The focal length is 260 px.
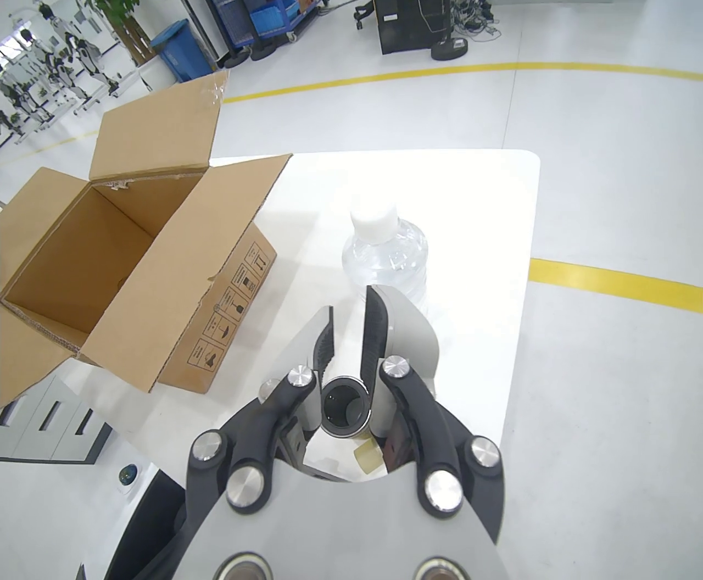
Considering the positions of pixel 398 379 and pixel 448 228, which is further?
pixel 448 228

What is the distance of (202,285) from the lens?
0.622ft

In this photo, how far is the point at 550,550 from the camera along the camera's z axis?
58.5cm

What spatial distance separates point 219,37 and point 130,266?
371.5cm

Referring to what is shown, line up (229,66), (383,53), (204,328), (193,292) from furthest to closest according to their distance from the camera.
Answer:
(229,66)
(383,53)
(204,328)
(193,292)

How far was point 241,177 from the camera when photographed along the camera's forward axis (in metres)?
0.258

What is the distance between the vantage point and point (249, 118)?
2.130 m

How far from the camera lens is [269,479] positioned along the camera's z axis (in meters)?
0.057

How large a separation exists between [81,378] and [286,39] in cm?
373.9

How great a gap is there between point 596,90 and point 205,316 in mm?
2135

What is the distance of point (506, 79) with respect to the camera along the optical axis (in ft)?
4.997

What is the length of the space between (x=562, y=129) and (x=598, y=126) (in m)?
0.158

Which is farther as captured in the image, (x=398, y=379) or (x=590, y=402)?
(x=590, y=402)

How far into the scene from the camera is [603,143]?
3.620 ft

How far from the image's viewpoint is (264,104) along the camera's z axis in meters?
2.185

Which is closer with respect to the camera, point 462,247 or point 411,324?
point 411,324

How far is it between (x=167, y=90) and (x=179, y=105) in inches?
1.94

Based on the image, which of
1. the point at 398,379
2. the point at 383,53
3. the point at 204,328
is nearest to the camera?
the point at 398,379

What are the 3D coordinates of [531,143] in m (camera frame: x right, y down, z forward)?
(0.897, -0.708, 1.224)

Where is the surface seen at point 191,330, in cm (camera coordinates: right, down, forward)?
(-18.4, 5.0, 31.0)

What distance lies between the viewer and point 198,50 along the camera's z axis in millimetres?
2746

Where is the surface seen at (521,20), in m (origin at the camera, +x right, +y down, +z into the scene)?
(1.378, -2.129, 1.854)

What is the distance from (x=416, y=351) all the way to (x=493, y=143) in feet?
5.231
